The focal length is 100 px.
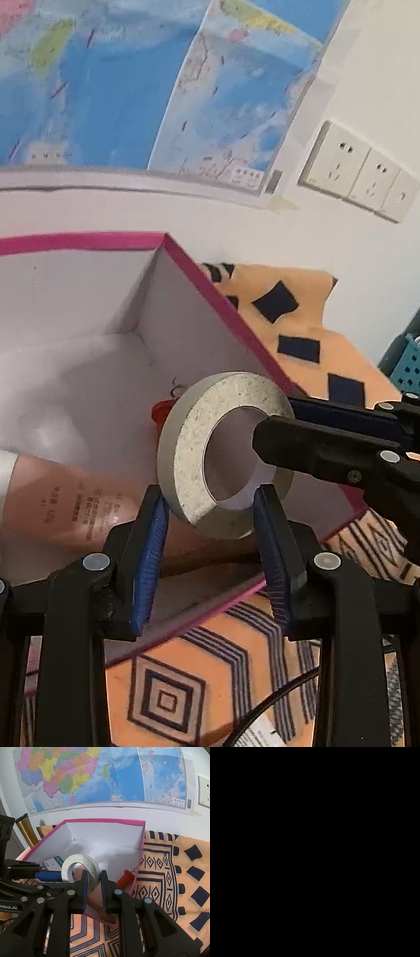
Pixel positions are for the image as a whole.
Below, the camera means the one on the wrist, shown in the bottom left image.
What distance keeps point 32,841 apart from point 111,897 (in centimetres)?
55.8

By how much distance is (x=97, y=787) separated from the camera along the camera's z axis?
0.909 ft

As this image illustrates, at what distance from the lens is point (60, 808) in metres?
0.409

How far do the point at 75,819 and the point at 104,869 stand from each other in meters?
0.198

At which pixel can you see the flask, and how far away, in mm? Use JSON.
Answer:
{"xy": [26, 831], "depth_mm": 396}

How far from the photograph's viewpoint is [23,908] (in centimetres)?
5.5

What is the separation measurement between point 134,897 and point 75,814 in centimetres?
38.3

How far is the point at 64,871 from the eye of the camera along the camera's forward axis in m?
0.135

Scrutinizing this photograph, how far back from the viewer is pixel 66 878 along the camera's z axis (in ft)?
0.441

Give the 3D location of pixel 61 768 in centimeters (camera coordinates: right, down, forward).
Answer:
(-16.0, -32.7, 25.4)

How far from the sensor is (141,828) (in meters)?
0.253

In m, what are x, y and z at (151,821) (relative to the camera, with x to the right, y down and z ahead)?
(0.148, -0.095, 0.280)

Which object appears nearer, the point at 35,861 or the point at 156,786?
the point at 156,786

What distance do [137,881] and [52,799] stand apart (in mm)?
497

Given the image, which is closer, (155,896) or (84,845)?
(155,896)

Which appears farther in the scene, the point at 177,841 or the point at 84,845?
the point at 84,845

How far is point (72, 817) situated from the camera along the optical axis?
41.4 centimetres

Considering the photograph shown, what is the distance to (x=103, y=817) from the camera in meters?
0.350

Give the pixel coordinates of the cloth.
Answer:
(178, 876)
